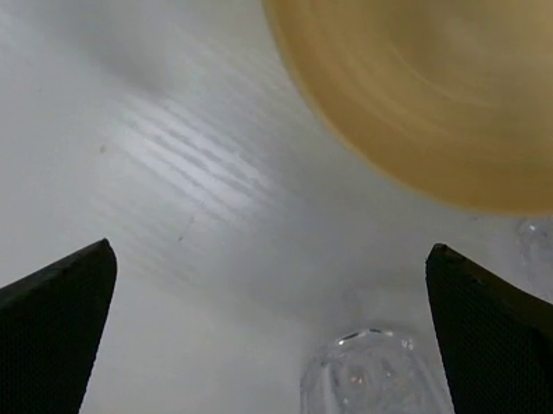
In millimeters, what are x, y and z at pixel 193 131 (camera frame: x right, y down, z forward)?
(-30, -27, 196)

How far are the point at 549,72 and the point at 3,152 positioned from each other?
19.8 centimetres

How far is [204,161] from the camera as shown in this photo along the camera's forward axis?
0.202 metres

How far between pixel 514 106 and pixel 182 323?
16.5cm

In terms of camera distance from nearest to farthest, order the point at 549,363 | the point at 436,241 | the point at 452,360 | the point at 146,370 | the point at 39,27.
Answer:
the point at 549,363, the point at 452,360, the point at 39,27, the point at 436,241, the point at 146,370

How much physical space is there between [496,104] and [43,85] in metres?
0.160

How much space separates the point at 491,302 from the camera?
0.100 m

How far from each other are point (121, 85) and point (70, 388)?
102mm

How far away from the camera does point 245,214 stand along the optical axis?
21.7 centimetres

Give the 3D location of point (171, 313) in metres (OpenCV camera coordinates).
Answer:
(-0.046, 0.046, 0.242)

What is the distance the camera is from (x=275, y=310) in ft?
0.808

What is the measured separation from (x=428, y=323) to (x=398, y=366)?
2.8cm

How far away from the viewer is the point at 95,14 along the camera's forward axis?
17.1cm

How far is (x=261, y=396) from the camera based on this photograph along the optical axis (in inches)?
10.95

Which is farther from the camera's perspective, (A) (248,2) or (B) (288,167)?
(B) (288,167)

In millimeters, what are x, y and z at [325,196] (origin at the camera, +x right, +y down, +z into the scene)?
(19, -4, 215)

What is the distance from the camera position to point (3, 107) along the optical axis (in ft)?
0.607

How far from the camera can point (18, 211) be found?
0.208 m

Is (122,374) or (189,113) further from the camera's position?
(122,374)

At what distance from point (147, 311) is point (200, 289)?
0.085 ft

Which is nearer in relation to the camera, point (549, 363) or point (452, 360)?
point (549, 363)

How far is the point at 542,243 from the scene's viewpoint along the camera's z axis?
237mm

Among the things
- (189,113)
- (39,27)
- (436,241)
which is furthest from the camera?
(436,241)
